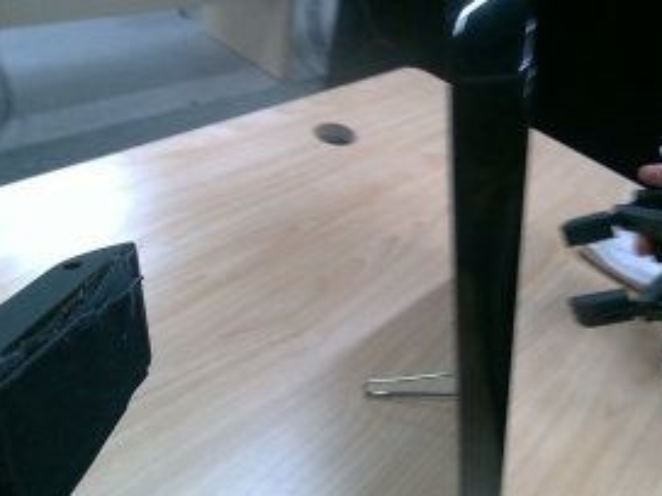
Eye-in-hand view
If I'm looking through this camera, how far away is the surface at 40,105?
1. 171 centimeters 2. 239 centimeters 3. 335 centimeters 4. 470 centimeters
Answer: 1. 171 centimeters
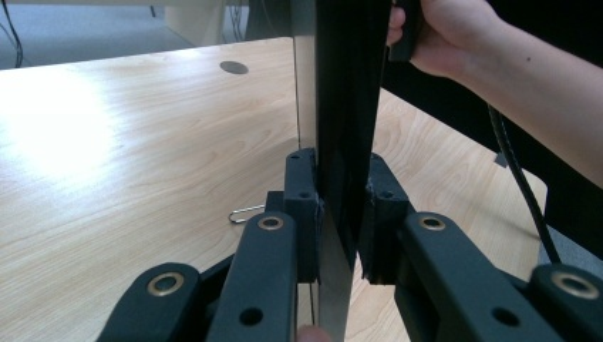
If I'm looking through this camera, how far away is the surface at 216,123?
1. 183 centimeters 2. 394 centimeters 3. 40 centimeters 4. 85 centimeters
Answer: 3. 40 centimeters
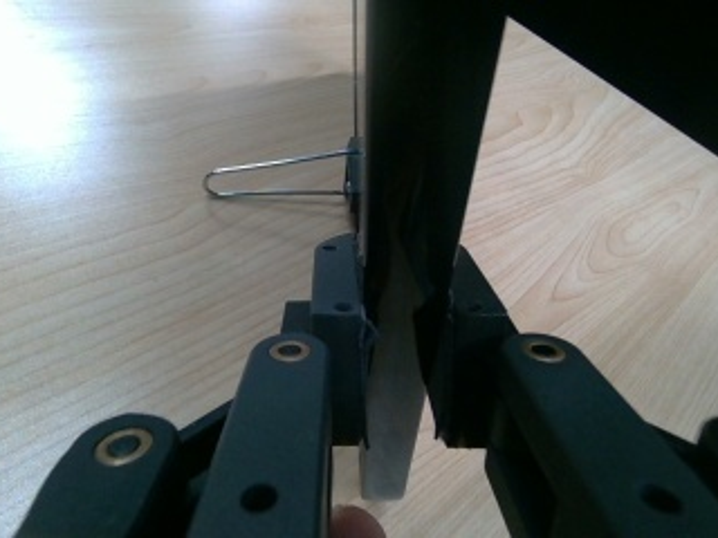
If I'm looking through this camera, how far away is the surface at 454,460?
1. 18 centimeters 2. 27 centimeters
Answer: 1. 18 centimeters
